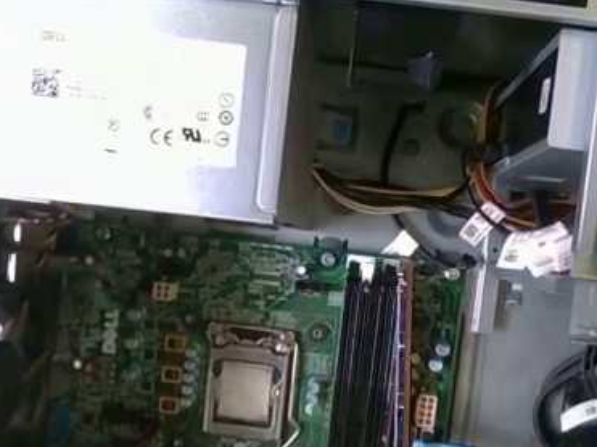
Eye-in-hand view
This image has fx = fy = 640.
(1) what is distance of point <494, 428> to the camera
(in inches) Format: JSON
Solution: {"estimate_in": 14.6}
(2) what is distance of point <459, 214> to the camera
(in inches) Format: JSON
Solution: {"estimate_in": 14.1}
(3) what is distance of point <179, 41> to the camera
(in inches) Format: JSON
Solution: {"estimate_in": 9.1}
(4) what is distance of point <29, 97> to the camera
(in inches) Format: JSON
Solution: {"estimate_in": 9.3}
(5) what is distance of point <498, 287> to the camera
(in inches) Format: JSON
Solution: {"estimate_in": 14.2}
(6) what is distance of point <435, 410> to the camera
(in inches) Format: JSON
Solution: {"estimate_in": 13.7}
